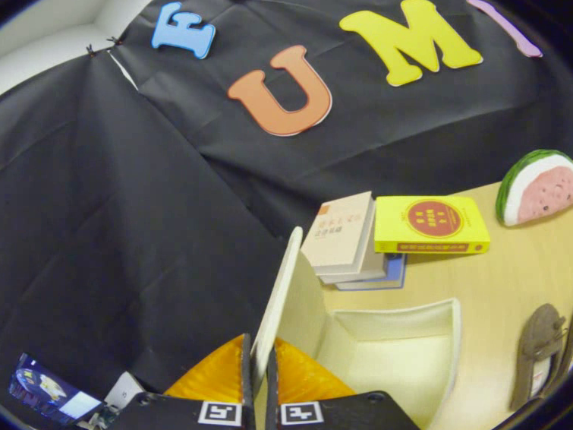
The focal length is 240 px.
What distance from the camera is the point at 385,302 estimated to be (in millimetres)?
467

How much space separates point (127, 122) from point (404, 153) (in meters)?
1.029

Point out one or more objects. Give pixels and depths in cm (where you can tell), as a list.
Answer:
- cream storage box (401, 354)
- yellow book (429, 225): 47.7 cm
- wooden table (521, 270)
- watermelon-slice toy (539, 188)

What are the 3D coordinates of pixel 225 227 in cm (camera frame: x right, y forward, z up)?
(-23.9, 93.6, -5.5)

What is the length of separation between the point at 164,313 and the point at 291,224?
2.158ft

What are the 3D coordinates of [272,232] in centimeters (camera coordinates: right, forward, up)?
(-6.0, 108.9, -9.1)

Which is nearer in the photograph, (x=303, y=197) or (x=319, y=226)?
(x=319, y=226)

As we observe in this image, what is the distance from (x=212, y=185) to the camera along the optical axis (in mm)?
946

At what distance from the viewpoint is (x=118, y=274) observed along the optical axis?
0.656m

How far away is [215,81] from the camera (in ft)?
2.574

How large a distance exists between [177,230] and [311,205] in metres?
0.519

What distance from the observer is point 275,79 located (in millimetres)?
713

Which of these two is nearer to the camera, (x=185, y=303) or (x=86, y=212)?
(x=86, y=212)

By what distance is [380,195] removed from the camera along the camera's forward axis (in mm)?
818

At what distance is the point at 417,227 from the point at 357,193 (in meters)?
0.386

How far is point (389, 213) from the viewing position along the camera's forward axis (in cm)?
54.8

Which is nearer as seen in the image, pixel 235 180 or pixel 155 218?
pixel 155 218

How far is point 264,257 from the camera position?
3.329ft
